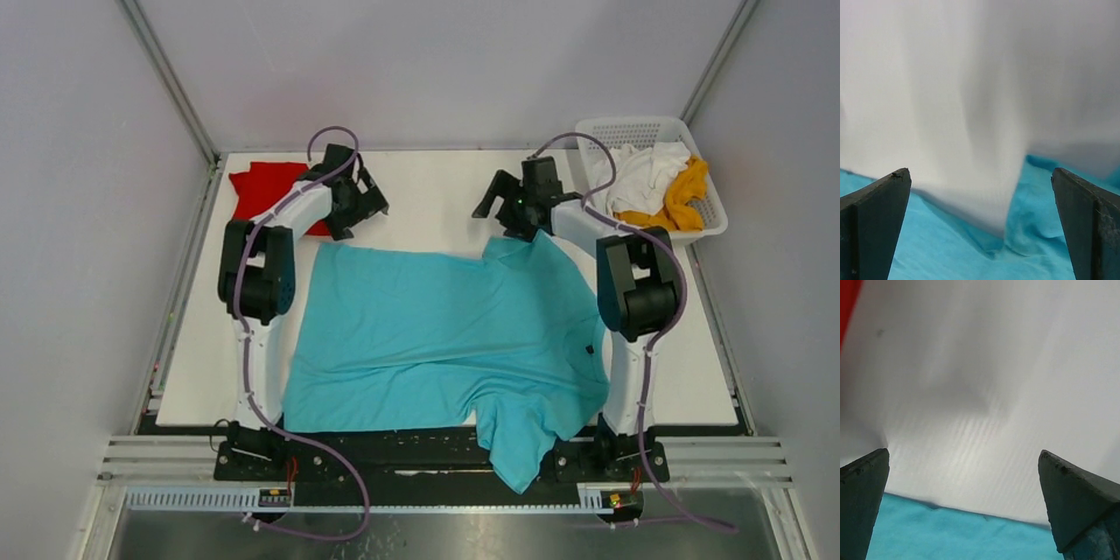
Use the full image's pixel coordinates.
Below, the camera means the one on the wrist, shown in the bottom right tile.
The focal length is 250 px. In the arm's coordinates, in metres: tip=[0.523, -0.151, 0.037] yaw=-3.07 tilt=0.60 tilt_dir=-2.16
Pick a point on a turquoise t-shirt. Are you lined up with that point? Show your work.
Turquoise t-shirt: pixel (950, 531)
Spot straight below the gripper: (949, 439)
Offset right in the picture ≈ -0.001 m
Offset up in the picture ≈ -0.084 m
Picture right, in the arm's axes = (cos(yaw), sin(yaw)) = (cos(-3.07), sin(-3.07)) = (-0.997, -0.072)
Picture up, in the arm's axes = (-sin(yaw), cos(yaw)) = (0.072, -0.997)
Move = offset right × picture right + offset up × picture up = -0.001 × (-0.997, -0.072) + (-0.084) × (0.072, -0.997) = (-0.005, 0.084) m
New position = tip + move = (0.523, -0.151) + (-0.005, 0.084) = (0.518, -0.067) m
Length of the move = √((-0.005)² + 0.084²) = 0.084 m
Lined up (within 0.02 m)? 0.084 ≥ 0.02, so no
